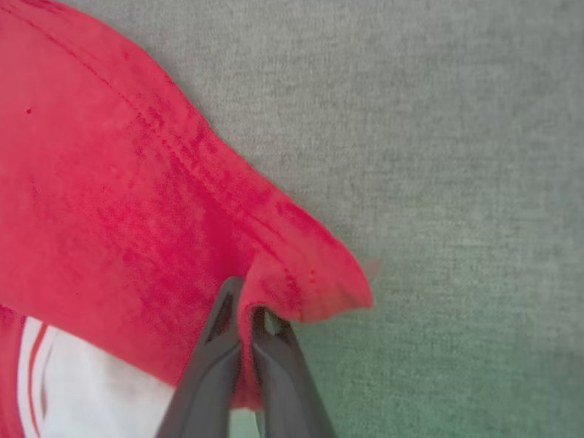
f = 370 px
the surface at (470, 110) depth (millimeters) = 115
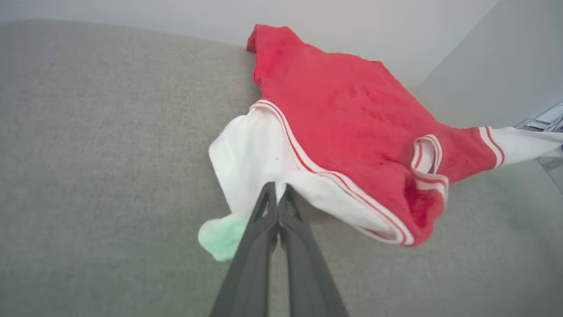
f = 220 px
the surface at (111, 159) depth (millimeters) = 178
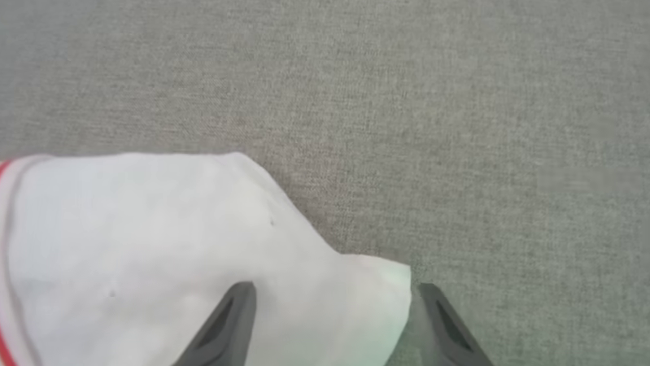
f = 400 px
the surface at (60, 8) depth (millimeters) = 219
